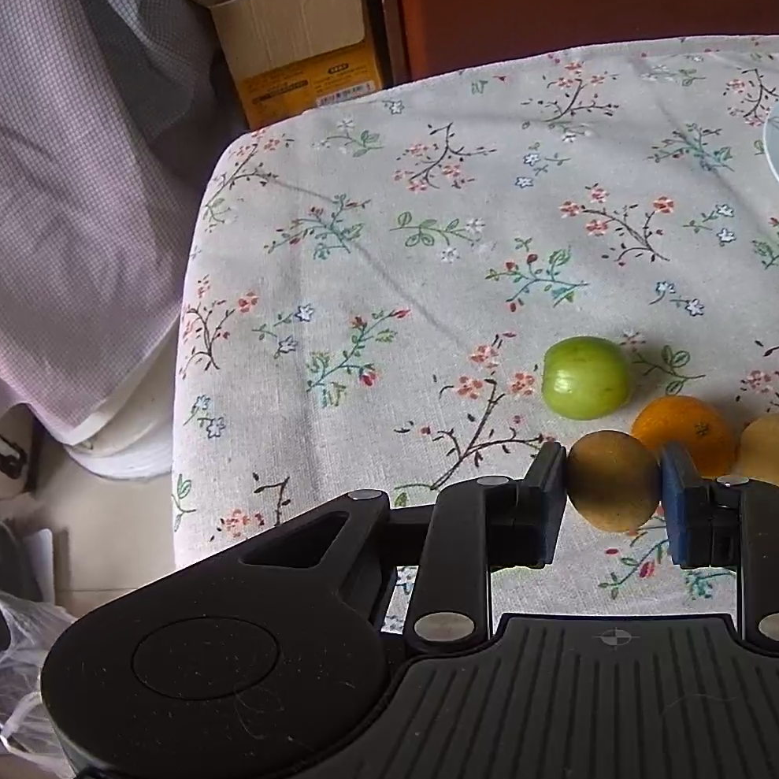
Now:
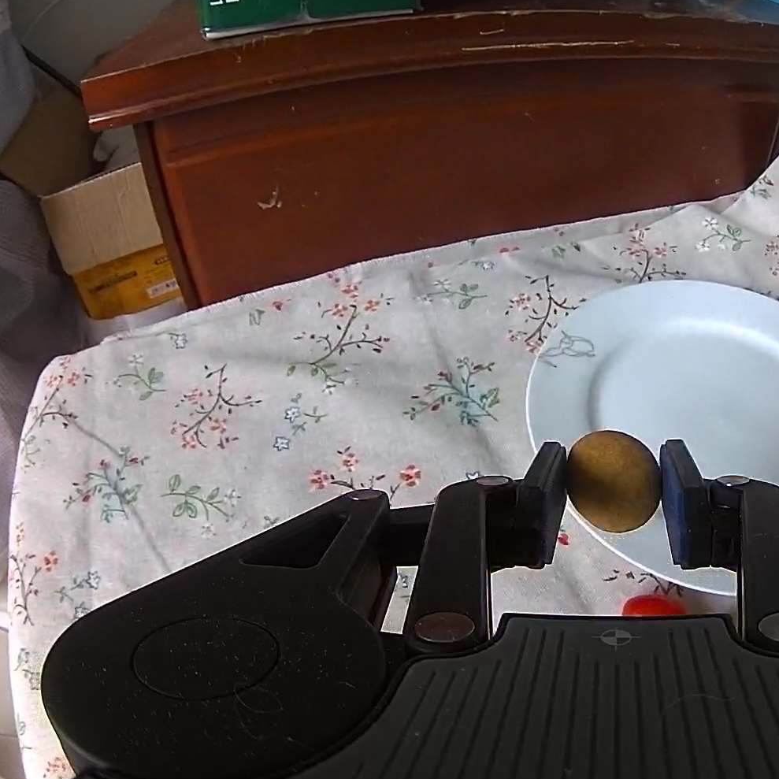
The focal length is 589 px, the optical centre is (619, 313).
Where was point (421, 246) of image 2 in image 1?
[636, 38]
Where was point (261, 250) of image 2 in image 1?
[488, 25]
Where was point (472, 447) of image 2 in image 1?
[717, 188]
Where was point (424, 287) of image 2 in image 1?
[646, 68]
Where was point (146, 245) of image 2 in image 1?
[326, 49]
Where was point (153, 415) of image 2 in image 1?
[371, 167]
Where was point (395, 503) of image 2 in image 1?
[652, 226]
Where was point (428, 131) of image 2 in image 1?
out of view
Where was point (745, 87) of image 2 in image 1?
out of view
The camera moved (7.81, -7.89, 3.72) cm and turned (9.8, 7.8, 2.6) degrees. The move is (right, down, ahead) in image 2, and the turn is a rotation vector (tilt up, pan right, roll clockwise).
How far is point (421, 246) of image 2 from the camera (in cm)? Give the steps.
In image 1: (636, 38)
Lens distortion: too large to triangulate
Depth by eye: about 36.1 cm
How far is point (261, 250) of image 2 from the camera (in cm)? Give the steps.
In image 1: (488, 25)
Lens distortion: too large to triangulate
Depth by eye: about 30.0 cm
